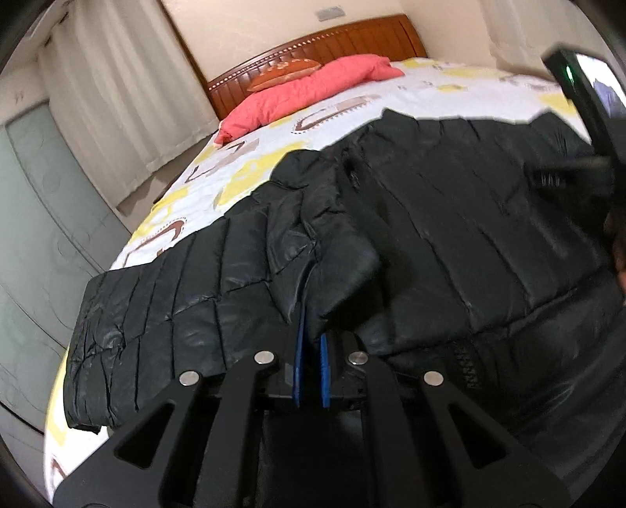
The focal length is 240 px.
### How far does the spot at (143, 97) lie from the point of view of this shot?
Approx. 996 mm.

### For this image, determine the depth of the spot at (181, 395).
Approx. 53 mm.

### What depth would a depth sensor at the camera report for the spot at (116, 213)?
Approx. 1539 mm.

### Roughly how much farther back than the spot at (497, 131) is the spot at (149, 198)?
Approx. 1373 mm.

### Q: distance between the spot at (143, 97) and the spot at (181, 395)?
Approx. 1753 mm.

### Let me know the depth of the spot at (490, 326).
Approx. 80 mm.

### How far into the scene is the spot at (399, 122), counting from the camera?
Approx. 233 mm.

